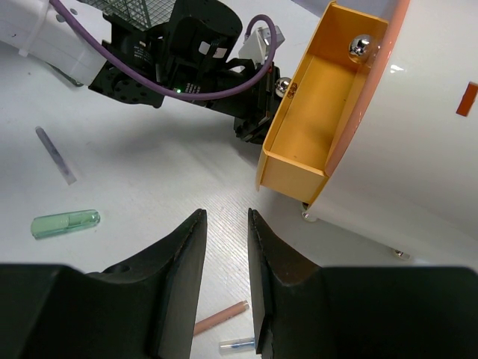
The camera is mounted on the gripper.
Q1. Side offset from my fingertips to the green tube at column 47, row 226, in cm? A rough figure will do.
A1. For the fingers to line up with the green tube at column 47, row 226, the hand should shift 25 cm to the left.

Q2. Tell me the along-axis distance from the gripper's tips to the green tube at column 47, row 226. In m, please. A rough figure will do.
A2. Depth-wise, along the approach, the green tube at column 47, row 226 lies in front of the fingers by 0.12 m.

